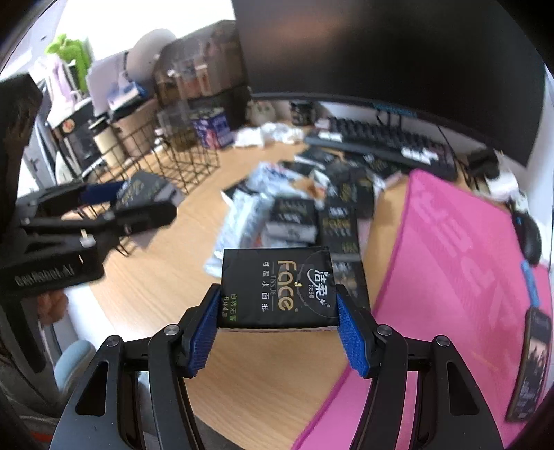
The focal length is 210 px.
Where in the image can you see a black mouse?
[530,235]

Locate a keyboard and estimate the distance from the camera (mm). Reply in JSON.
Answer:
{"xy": [384, 142], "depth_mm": 335}

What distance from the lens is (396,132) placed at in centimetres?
35.0

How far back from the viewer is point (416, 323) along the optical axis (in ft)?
0.516

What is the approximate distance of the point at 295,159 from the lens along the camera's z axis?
34.7 cm

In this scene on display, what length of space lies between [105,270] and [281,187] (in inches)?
12.00

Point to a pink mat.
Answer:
(461,263)

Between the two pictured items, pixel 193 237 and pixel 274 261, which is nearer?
pixel 274 261

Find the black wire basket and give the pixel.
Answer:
(187,159)

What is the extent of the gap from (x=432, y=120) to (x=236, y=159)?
1.205 ft

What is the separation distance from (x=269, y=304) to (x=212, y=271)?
5.52 inches

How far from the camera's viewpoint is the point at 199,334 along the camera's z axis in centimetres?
7.4

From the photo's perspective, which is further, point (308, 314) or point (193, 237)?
point (193, 237)

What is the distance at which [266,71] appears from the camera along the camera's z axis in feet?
1.017

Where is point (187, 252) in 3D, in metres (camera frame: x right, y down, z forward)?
(-0.115, 0.026, 0.260)

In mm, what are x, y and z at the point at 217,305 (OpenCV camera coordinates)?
(-30, 36, 100)

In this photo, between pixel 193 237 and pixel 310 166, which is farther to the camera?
pixel 310 166

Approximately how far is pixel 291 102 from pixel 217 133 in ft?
0.640

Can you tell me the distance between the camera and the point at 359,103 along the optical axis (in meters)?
0.282

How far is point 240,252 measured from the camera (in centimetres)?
12.1

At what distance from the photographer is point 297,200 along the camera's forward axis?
0.777ft
